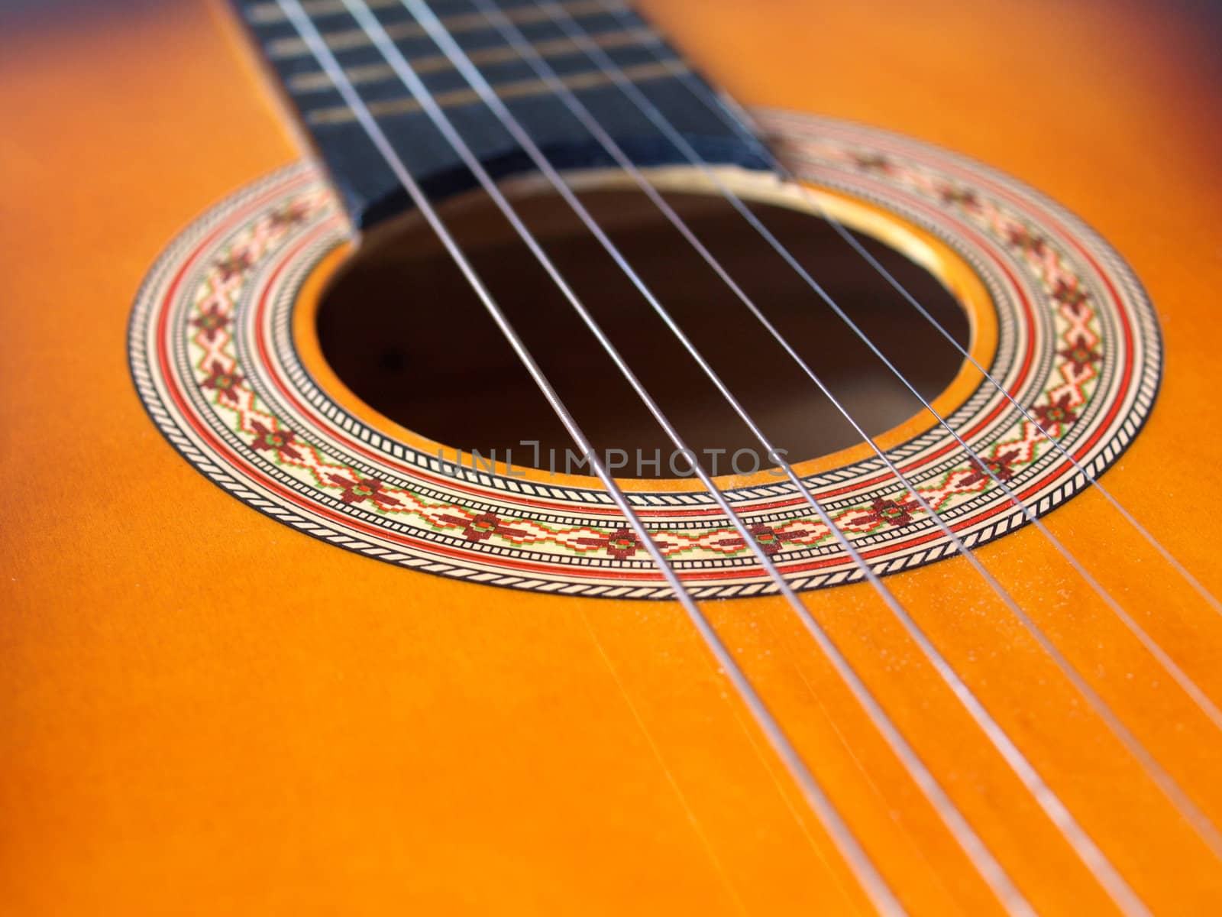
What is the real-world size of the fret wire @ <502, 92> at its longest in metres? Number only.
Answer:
0.058
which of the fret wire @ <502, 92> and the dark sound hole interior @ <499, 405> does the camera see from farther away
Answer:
fret wire
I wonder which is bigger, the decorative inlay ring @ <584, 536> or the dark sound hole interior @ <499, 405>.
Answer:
decorative inlay ring
